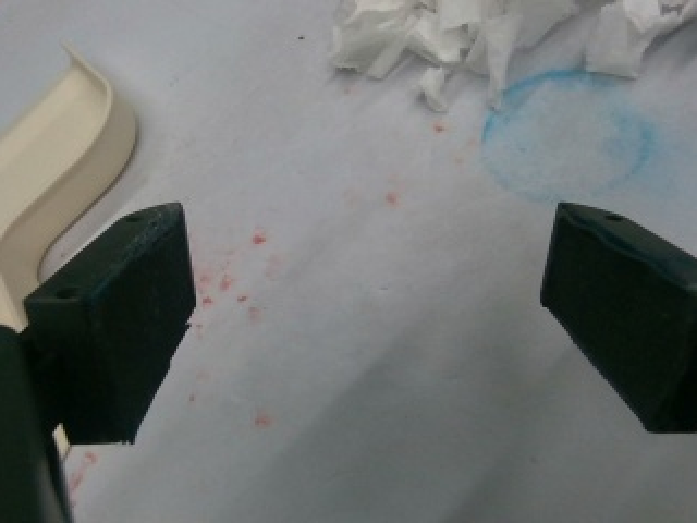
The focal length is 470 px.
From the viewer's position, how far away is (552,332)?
0.115m

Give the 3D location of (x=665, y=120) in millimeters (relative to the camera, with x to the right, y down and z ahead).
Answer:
(87, -39, 130)

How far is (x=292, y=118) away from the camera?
0.178m

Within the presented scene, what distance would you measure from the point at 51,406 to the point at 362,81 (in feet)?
0.479

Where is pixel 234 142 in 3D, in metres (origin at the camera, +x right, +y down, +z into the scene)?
(-0.044, -0.046, 0.183)

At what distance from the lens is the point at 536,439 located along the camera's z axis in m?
0.106

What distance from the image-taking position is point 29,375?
0.063m

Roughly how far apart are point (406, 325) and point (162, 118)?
147 mm

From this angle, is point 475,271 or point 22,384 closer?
point 22,384

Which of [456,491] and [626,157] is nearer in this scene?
[456,491]

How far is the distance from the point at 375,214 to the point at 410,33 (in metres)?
0.072

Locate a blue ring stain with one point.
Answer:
[567,136]

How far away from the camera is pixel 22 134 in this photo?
0.231 metres

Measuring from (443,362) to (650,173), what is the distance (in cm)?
7.5

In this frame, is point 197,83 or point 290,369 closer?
point 290,369

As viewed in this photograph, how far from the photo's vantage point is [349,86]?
17.6cm

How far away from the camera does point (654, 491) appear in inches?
3.75

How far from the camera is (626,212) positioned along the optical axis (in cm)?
12.3
